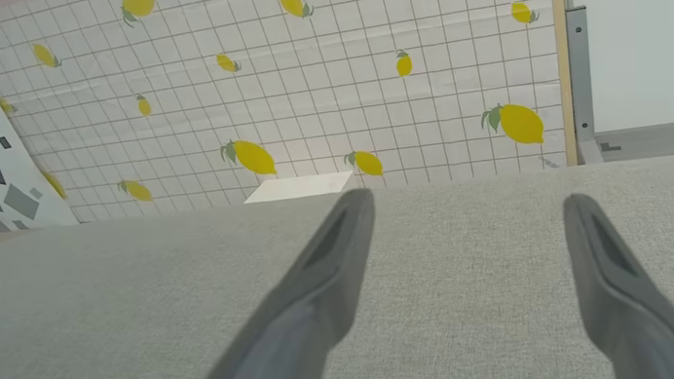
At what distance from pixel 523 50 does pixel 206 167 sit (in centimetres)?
76.1

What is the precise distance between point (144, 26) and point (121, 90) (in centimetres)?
17.3

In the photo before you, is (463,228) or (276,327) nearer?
(276,327)

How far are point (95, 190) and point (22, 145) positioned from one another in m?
0.20

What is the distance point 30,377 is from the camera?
0.39m

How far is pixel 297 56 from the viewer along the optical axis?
971 mm

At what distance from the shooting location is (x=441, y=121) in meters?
0.94

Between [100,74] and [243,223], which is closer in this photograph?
[243,223]

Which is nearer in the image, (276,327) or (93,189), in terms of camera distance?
(276,327)

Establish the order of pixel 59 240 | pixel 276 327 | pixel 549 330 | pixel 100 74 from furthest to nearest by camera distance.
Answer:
pixel 100 74 > pixel 59 240 > pixel 549 330 > pixel 276 327

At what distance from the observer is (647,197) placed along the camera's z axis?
33.0cm

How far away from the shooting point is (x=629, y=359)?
0.07m

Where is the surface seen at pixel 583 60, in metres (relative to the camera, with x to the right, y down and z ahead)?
(0.467, -0.246, 0.830)

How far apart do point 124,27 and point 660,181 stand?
104.6cm

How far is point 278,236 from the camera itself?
0.46 metres

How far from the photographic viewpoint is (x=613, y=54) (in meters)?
0.91

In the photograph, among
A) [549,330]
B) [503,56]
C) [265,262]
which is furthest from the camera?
[503,56]

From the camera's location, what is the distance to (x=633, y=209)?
32.2 centimetres

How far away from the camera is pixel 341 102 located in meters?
0.99

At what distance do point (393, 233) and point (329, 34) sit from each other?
62.6cm

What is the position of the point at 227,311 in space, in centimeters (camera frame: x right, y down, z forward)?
(-7.4, 8.6, 37.2)

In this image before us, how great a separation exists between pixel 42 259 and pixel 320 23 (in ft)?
1.90

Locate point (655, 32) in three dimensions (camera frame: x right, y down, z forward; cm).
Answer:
(65.1, -32.5, 86.0)
